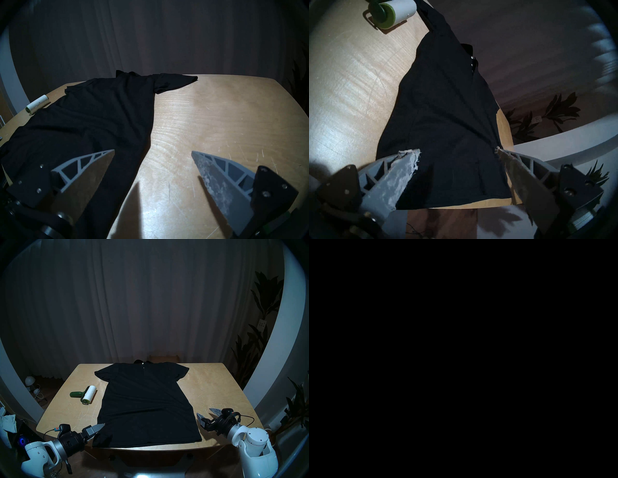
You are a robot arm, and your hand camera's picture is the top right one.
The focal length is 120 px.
Operator: Are the camera and the roller at [392, 13] separated by more than 9 centimeters? Yes or no?
Robot: yes
Operator: Please verify whether the lens is less than 220 centimeters from pixel [543, 138]. Yes or no?
Robot: yes
Operator: What is the distance between pixel [485, 63] and the roller at [392, 13], measured point to point (cm)? Just the number.
Robot: 118.4
Operator: Between pixel [491, 113] and pixel [485, 63], which is further from where the shot was taken?
Robot: pixel [485, 63]
Operator: Is distance camera to pixel [374, 69] smaller than 20 centimeters? Yes or no?
Robot: yes
Operator: Pixel [374, 69] is how far from pixel [514, 174] (cm)? Just the number.
Robot: 19.8
